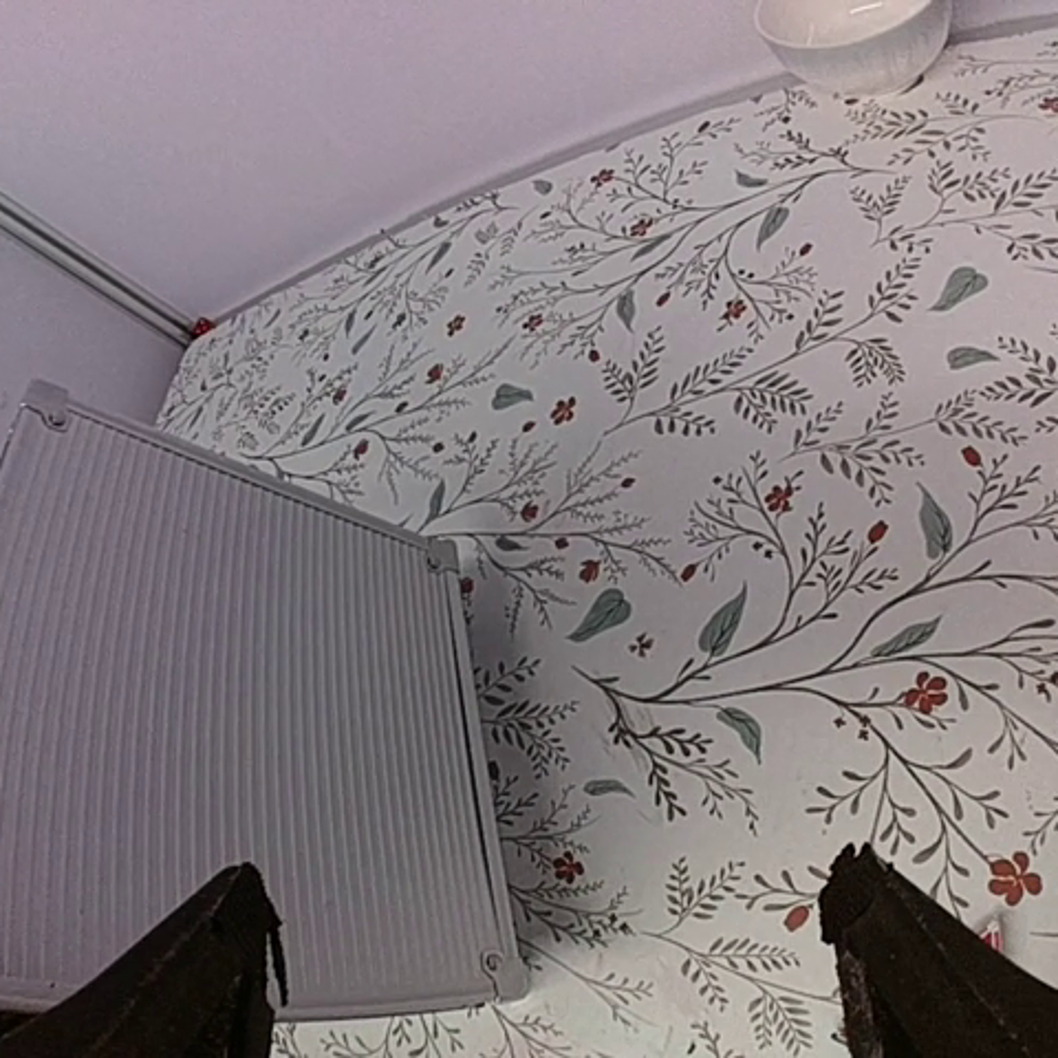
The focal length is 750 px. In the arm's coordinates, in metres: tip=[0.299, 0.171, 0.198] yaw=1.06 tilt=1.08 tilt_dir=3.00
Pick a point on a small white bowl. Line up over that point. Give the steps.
Small white bowl: pixel (851, 45)
Going straight down, the gripper lands at: (854, 891)
Offset right in the image ≈ 0.114 m
Offset up in the image ≈ 0.367 m
Image right, in the arm's axes = (cos(yaw), sin(yaw)) = (cos(1.06), sin(1.06)) = (0.489, 0.872)
Image up, in the arm's axes = (-sin(yaw), cos(yaw)) = (-0.872, 0.489)
Move = offset right × image right + offset up × image up = 0.114 × (0.489, 0.872) + 0.367 × (-0.872, 0.489) = (-0.264, 0.279) m
Goal = tip + move = (0.299, 0.171) + (-0.264, 0.279) = (0.035, 0.450) m
Length of the move = √((-0.264)² + 0.279²) = 0.384 m
Lined up to begin with (within 0.02 m)? 0.384 ≥ 0.02, so no
